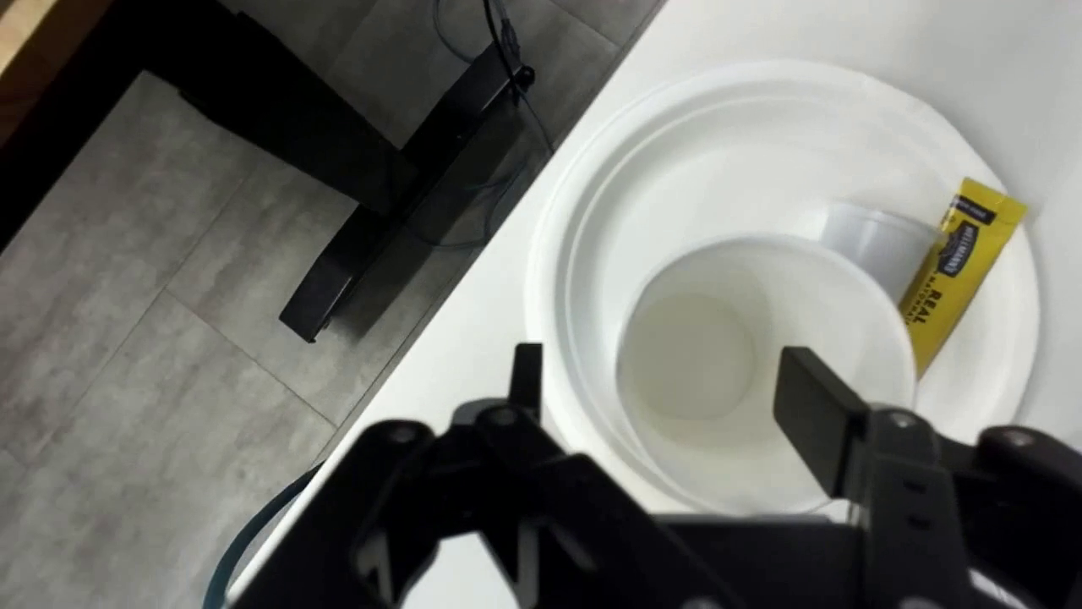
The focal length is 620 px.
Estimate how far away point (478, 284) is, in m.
0.308
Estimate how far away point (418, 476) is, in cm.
10.8
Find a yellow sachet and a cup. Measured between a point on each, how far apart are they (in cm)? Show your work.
Yellow sachet: at (982, 216), depth ≈ 27.1 cm
Cup: at (877, 238), depth ≈ 26.8 cm
Difference across the image ≈ 4.9 cm
Depth difference = 27.1 - 26.8 = 0.3 cm
Total distance = sqrt(difference across the image^2 + depth difference^2) = sqrt(4.9^2 + 0.3^2) = 4.9 cm
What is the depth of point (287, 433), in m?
1.204
